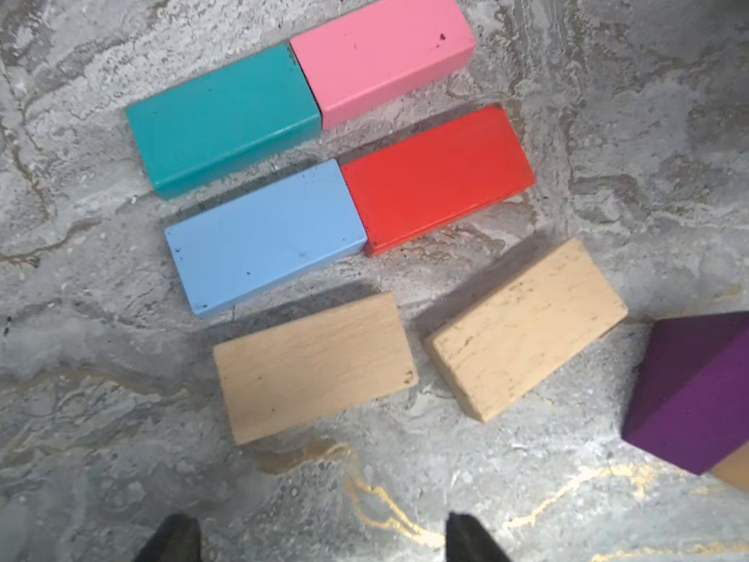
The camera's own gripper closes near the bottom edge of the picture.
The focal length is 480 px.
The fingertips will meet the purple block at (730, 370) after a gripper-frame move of 118 mm right, 1 mm up and 50 mm forward.
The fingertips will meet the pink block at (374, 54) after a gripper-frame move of 17 mm right, 75 mm up and 116 mm forward.
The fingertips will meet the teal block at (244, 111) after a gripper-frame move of 26 mm left, 60 mm up and 104 mm forward.
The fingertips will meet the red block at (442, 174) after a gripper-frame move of 39 mm right, 42 mm up and 94 mm forward.
